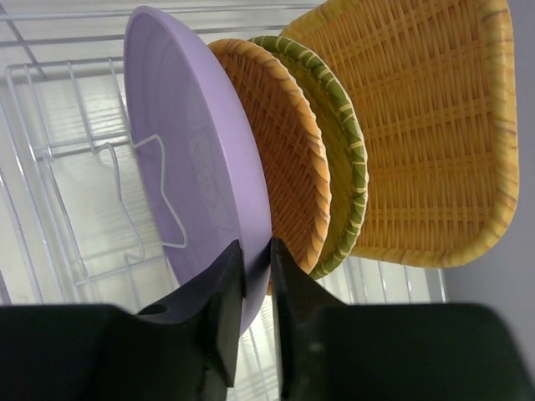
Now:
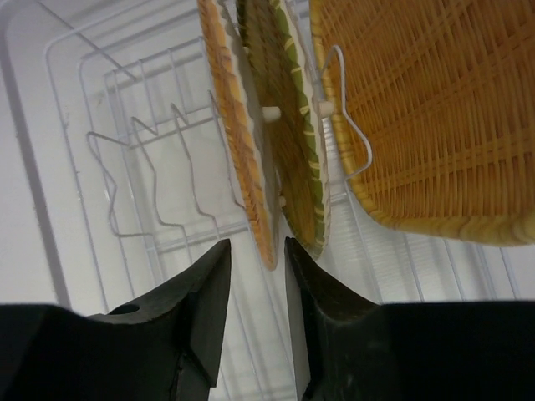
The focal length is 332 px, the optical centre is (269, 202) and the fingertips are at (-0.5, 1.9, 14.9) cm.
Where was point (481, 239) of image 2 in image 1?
[418, 265]
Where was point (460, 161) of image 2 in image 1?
[397, 214]
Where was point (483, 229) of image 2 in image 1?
[419, 258]
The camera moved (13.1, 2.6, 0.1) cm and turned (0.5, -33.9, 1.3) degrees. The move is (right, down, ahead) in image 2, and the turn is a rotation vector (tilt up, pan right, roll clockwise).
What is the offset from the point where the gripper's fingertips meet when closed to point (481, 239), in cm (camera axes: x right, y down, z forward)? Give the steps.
Same point in image 1: (418, 265)
Lens distortion: small
Without the rotation = (418, 265) rotated by (-0.5, 33.9, -1.3) degrees = (806, 306)
Disparity in x = 806 - 481 = 325 px
Pixels from centre = 806 - 269 = 537 px
Depth = (focal length · move right - pixels from centre · move ahead) / disparity = (332 · 13.1 - 537 · 0.1) / 325 = (4349.2 - 53.7) / 325 = 4295.5 / 325 = 13.2 cm
Right of the camera = (x - centre x) · depth / focal length = (481 - 269) · 13.2 / 332 = 8.4 cm
Down from the camera = (y - centre y) · depth / focal length = (239 - 202) · 13.2 / 332 = 1.5 cm
Offset = (right, down, depth) - fingertips = (8.4, 1.5, 13.2) - (-0.5, 1.9, 14.9) = (8.9, -0.4, -1.7) cm
If I closed now, would that point be between the fingertips? no
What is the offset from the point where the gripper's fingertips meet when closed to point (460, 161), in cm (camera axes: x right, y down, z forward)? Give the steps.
Same point in image 1: (397, 214)
Lens distortion: small
Without the rotation = (397, 214) rotated by (-0.5, 33.9, -1.3) degrees = (744, 217)
Disparity in x = 744 - 460 = 284 px
Pixels from centre = 744 - 269 = 475 px
Depth = (focal length · move right - pixels from centre · move ahead) / disparity = (332 · 13.1 - 475 · 0.1) / 284 = (4349.2 - 47.5) / 284 = 4301.7 / 284 = 15.1 cm
Right of the camera = (x - centre x) · depth / focal length = (460 - 269) · 15.1 / 332 = 8.7 cm
Down from the camera = (y - centre y) · depth / focal length = (161 - 202) · 15.1 / 332 = -1.9 cm
Offset = (right, down, depth) - fingertips = (8.7, -1.9, 15.1) - (-0.5, 1.9, 14.9) = (9.2, -3.8, 0.2) cm
If I closed now, would that point be between the fingertips? no
